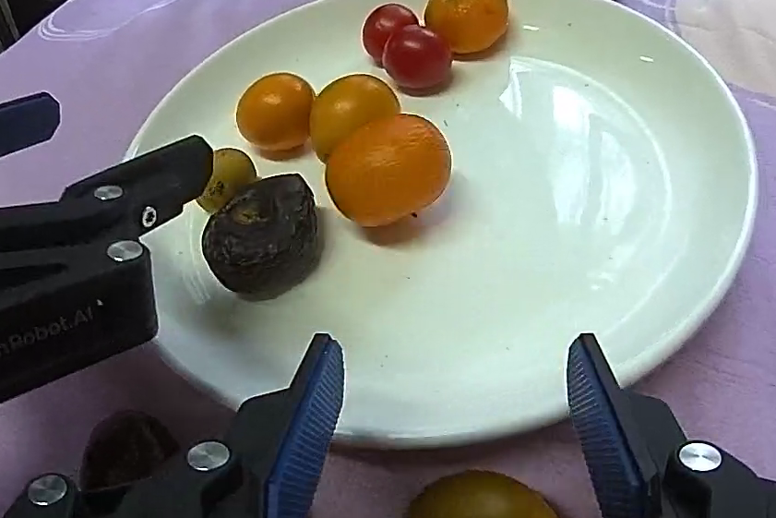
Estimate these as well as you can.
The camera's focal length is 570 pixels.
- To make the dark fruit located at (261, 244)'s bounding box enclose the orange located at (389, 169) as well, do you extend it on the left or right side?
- Right
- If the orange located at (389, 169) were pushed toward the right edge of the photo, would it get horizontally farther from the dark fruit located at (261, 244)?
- Yes
